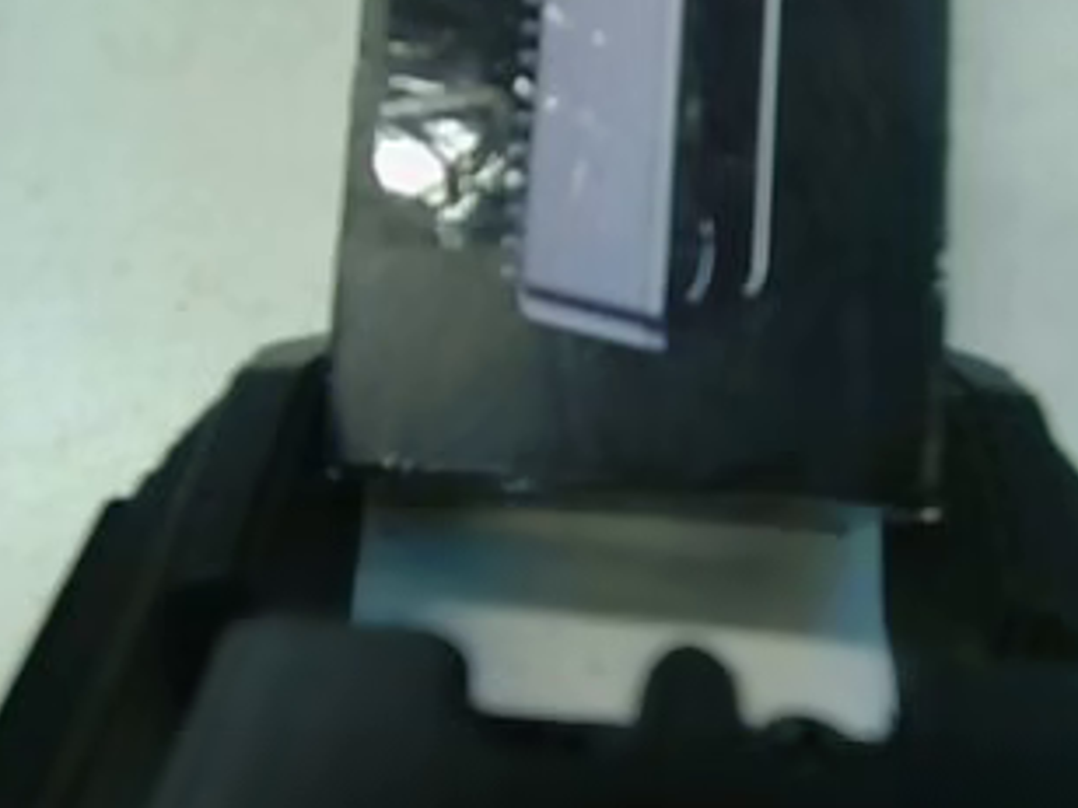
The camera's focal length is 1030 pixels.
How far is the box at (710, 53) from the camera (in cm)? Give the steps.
Physical span ≈ 5.7 cm
Edge pixels: (362, 45), (943, 60)
Span in pixels = √((943 - 362)² + (60 - 45)²) = 581 px
Distance from the camera = focal length · physical span / span in pixels = 1030 · 5.7 / 581 = 10.1 cm
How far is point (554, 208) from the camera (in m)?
0.10
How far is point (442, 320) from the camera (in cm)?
9.5
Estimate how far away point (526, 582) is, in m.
0.12
